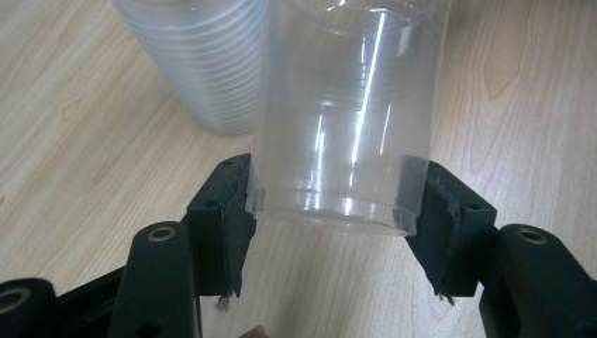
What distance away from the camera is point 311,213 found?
7.7 cm

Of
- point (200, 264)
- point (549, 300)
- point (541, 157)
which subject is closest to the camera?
point (549, 300)

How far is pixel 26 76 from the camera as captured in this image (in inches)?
9.74

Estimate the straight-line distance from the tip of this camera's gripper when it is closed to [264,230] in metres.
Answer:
0.080

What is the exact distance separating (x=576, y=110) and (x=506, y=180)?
0.240 ft

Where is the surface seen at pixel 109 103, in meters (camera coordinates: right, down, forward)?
(-0.143, -0.050, 0.229)

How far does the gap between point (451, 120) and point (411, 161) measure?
140mm

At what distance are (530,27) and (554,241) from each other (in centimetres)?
23.2

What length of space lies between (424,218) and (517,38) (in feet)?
0.702

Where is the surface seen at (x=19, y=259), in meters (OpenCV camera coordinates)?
(-0.171, 0.055, 0.186)

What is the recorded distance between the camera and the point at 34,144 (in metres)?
0.220

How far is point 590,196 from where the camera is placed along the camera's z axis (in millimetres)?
174

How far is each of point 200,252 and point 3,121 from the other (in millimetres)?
259

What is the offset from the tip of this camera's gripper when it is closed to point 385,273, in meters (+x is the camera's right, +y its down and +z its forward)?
(0.038, 0.050, 0.053)

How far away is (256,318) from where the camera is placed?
6.40 inches

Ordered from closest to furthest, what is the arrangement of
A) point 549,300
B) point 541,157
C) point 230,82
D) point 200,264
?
point 549,300 < point 200,264 < point 230,82 < point 541,157

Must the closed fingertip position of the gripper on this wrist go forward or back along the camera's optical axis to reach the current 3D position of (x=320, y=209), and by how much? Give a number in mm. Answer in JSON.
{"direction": "back", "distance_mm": 37}

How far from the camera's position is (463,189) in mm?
81

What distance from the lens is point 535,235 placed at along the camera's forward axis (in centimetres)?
6.9

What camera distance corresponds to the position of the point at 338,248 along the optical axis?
0.174 meters

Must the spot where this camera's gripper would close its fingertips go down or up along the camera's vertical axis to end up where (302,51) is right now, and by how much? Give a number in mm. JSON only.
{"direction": "up", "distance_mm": 38}

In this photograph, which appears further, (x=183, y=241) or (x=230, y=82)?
(x=230, y=82)

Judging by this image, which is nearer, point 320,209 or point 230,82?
point 320,209

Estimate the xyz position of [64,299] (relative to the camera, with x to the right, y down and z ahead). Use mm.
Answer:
(-47, 26, 61)

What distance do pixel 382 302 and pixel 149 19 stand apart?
0.567 ft

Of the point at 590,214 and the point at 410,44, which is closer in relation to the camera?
the point at 410,44

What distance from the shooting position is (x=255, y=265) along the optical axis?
17.4 centimetres
